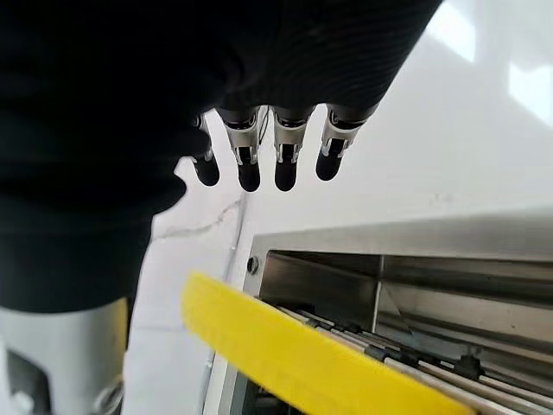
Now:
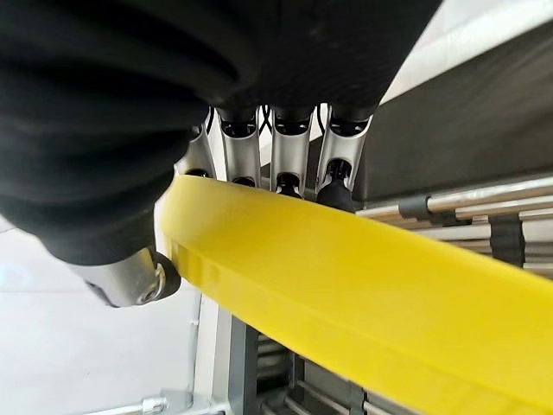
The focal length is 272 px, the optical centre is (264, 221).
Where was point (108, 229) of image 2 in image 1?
on the gripper
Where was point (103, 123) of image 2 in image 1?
on the gripper
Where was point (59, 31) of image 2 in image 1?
on the gripper
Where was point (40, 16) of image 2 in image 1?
on the gripper
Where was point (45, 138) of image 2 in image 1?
on the gripper
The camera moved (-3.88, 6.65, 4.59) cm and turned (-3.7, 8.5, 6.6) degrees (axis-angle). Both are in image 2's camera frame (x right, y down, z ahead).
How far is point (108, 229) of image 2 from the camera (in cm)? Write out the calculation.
In image 1: it moves with the camera, so can't triangulate
Depth by eye ≈ 6.0 cm
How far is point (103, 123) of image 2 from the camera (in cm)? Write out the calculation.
In image 1: it moves with the camera, so can't triangulate
Depth by eye ≈ 4.5 cm
